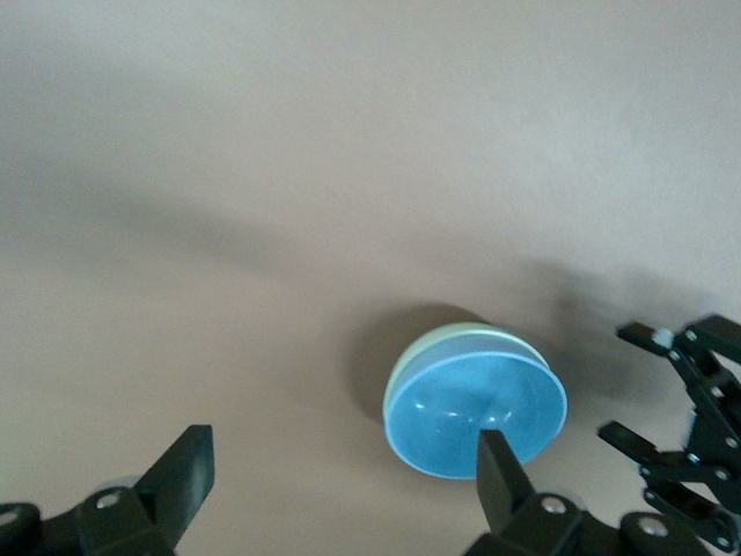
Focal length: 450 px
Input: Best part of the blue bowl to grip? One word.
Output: Rim
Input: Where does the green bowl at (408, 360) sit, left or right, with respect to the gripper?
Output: My answer: right.
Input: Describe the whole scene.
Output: A blue bowl sits nested in a pale green one on a plain, light-coloured surface. Black gripper fingers reach in from the bottom of the view, and another black mechanical gripper is at the right edge.
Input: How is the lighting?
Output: The lighting is soft and a bit dim, with blurry shadows on the surface and small bright reflections in the bowl.
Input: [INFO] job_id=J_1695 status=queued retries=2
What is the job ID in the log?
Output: J_1695
